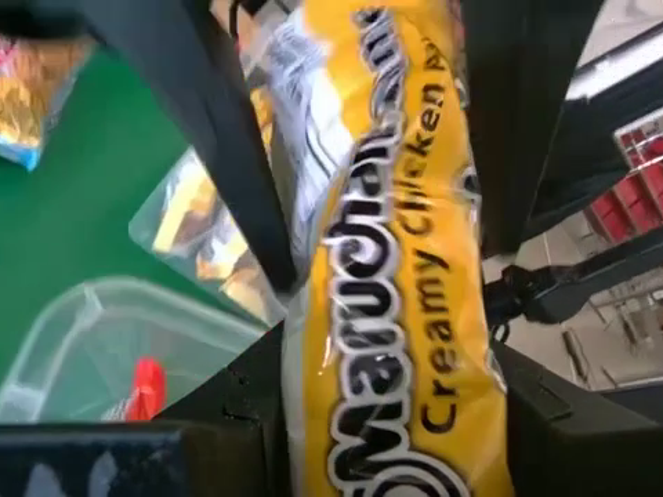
Quick sanity check: the packet at (390, 262) more than 3cm out from the camera? Answer: yes
Estimate how far from the lens point (474, 340) is. Answer: about 6.8cm
Please tell me the depth of point (499, 26) as seen from the camera. Answer: about 9.1cm
Is point (594, 239) less than 300cm out from the lens? Answer: no
Not the pixel distance, the real one: how far is the packet at (390, 262) from point (499, 26)? Answer: about 5.7cm
dist point (78, 467) to point (555, 83)? Answer: about 10.4cm
